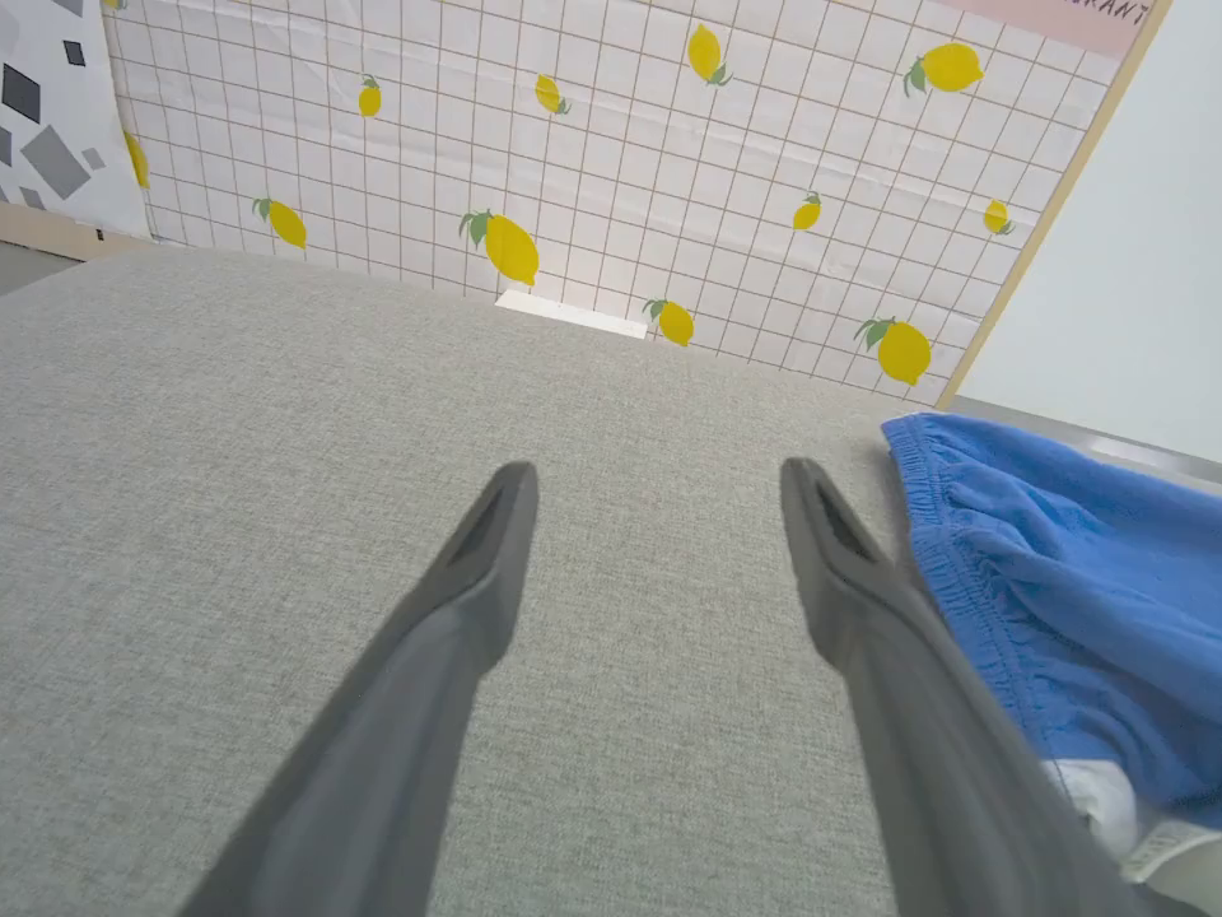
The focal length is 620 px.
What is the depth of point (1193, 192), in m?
0.885
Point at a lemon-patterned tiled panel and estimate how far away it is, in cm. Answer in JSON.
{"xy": [615, 166], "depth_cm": 80.0}
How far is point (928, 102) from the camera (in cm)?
71.9
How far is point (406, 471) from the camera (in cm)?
24.8
